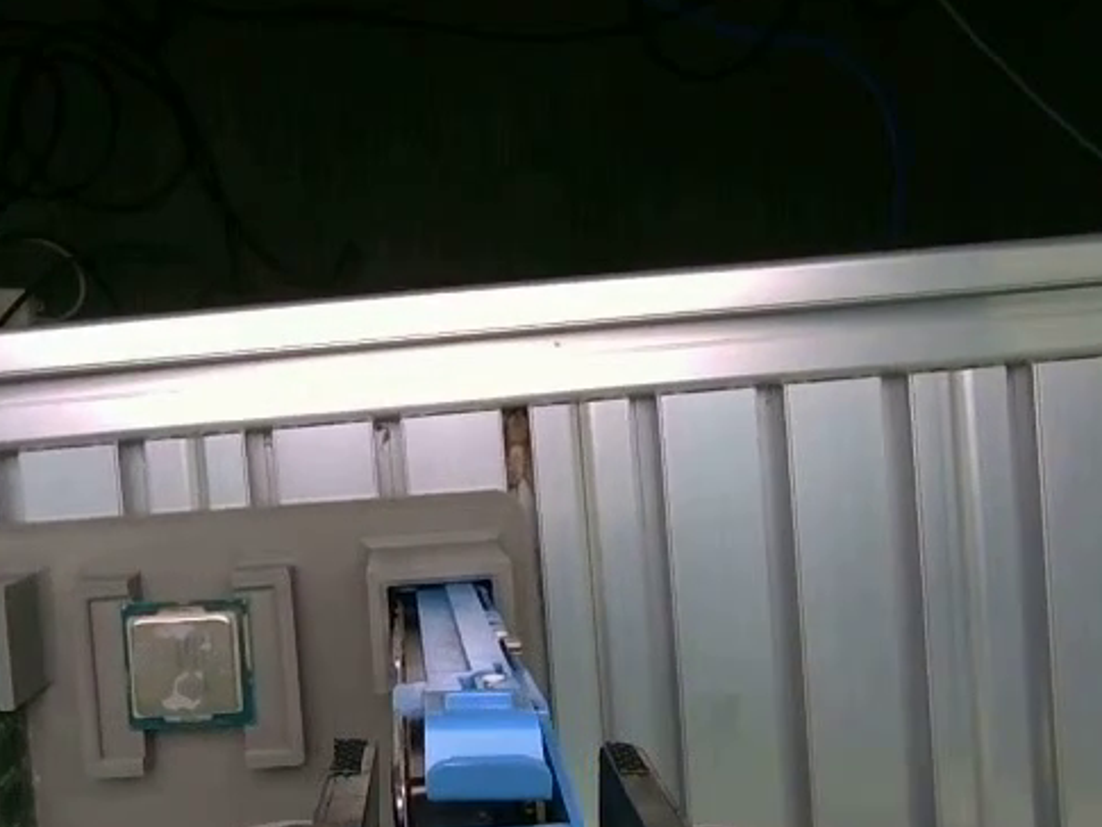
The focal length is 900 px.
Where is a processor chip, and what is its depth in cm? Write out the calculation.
Location: (189, 680)
Endpoints: (127, 667), (248, 661)
Size in the image = sqrt((248 - 127)^2 + (667 - 661)^2) = 121 px
Physical size ≈ 3.5 cm
Distance from the camera = focal length * physical size / size in the image = 900 * 3.5 / 121 = 26.0 cm
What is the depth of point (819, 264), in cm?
27.9
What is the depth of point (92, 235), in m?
1.100
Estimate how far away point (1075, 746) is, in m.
0.285
